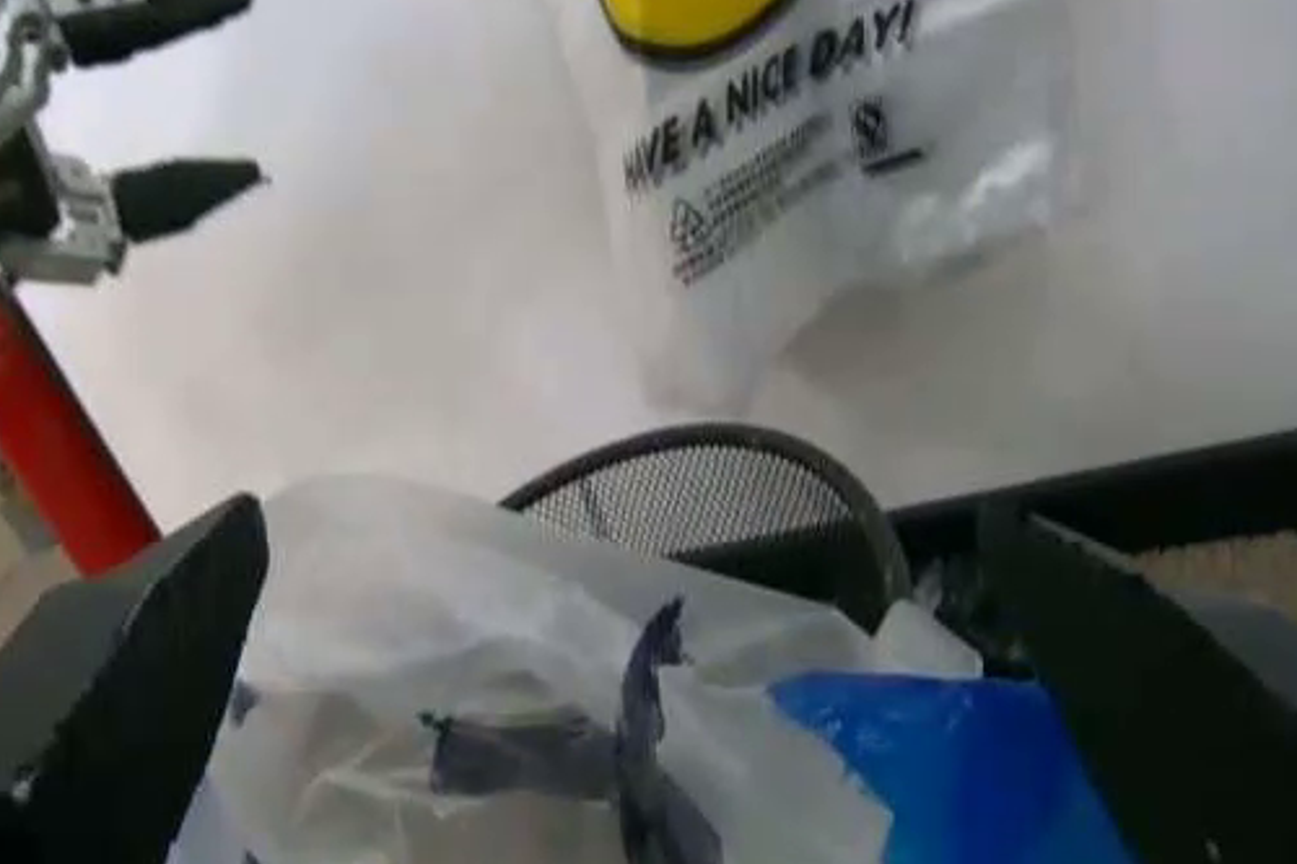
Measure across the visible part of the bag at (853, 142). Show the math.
Actual span: about 24.5 cm
Edge pixels: (597, 142), (1062, 142)
Span in pixels = 1062 - 597 = 465 px
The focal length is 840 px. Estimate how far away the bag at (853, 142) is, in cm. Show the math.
Distance from the camera = focal length * actual span / span in pixels = 840 * 24.5 / 465 = 44.3 cm
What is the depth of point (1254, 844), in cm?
7.7
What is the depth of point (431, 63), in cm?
57.7
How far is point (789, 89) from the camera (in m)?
0.455
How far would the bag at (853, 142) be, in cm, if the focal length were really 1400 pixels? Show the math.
Distance from the camera = focal length * actual span / span in pixels = 1400 * 24.5 / 465 = 73.8 cm
